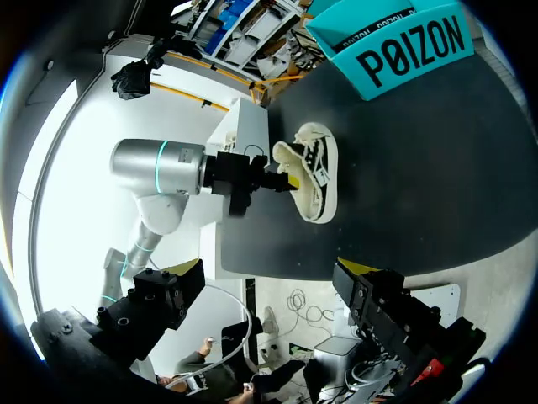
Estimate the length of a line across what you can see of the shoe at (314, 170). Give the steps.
Real size: about 19.6 cm
Opposite edges: (295, 134), (335, 211)
Apparent size = sqrt((335 - 295)^2 + (211 - 134)^2) = 87 px
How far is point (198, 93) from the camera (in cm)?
181.2
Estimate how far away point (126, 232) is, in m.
1.16
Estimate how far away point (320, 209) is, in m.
0.36
